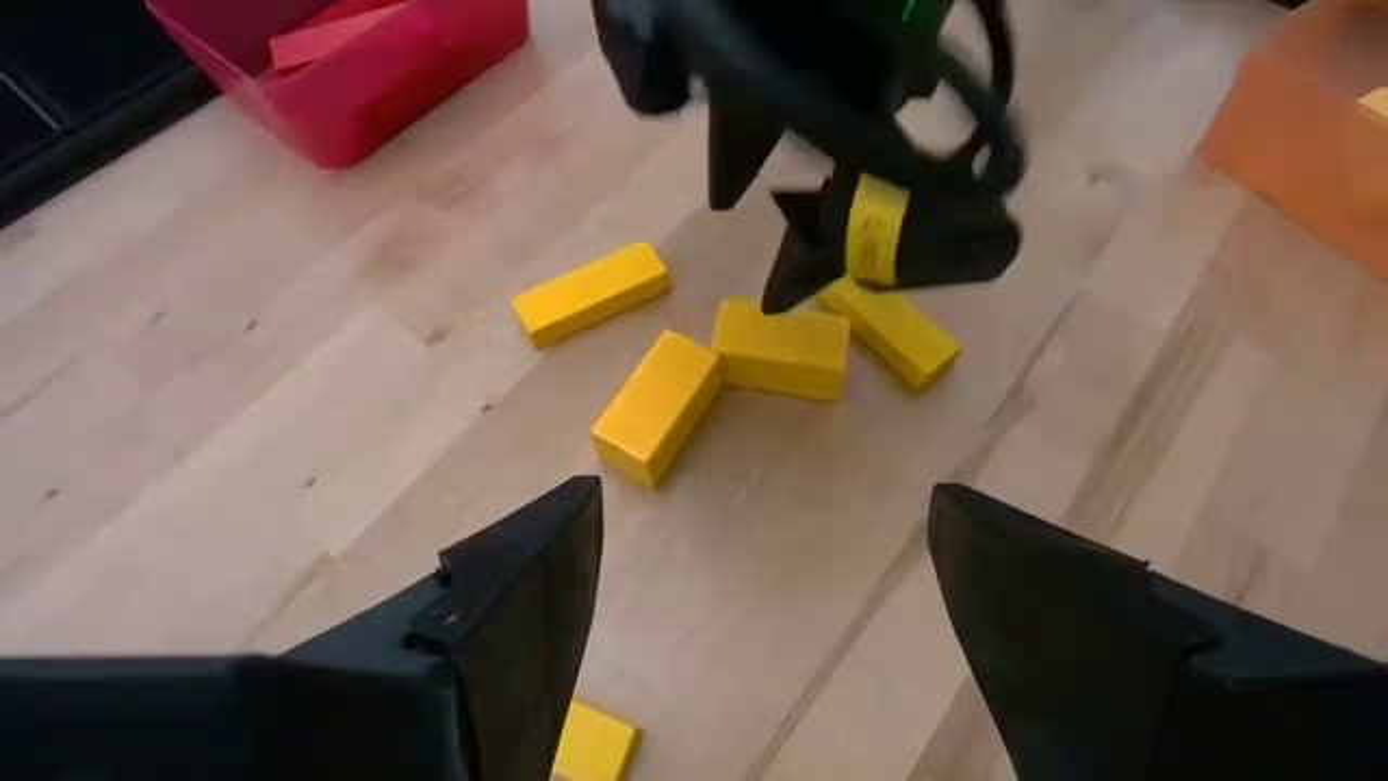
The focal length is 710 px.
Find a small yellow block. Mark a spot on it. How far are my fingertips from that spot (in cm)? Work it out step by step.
Where the fingertips would meet: at (765, 521), depth ≈ 11.0 cm
Small yellow block: at (784, 350), depth ≈ 31.0 cm
Ahead = object depth - fingertip depth = 31.0 - 11.0 = 20.0 cm
Right of the fingertips ≈ 2.7 cm
Down from the fingertips ≈ -4.0 cm
Distance = √(ahead² + right² + down²) = √(20.0² + 2.7² + (-4.0)²) = 20.6 cm
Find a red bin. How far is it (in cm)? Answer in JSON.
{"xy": [335, 107], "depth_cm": 37.7}
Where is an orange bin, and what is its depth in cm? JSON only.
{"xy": [1297, 131], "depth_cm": 35.4}
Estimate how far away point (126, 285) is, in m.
0.372
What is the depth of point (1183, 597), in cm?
6.8
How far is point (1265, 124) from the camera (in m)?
0.364
